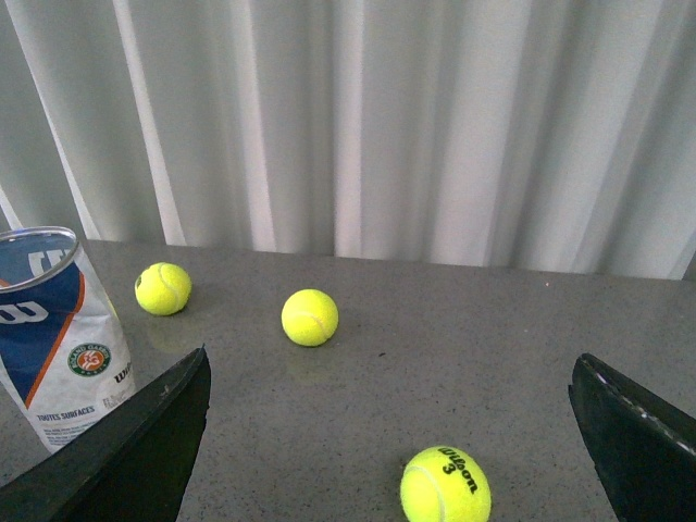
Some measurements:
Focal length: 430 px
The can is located 297 millimeters from the end effector's fingertips.
